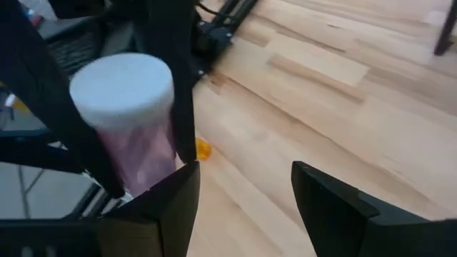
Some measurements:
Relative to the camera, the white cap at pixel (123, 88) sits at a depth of 2 inches.
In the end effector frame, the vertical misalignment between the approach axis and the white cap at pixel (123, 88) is 2 inches up.
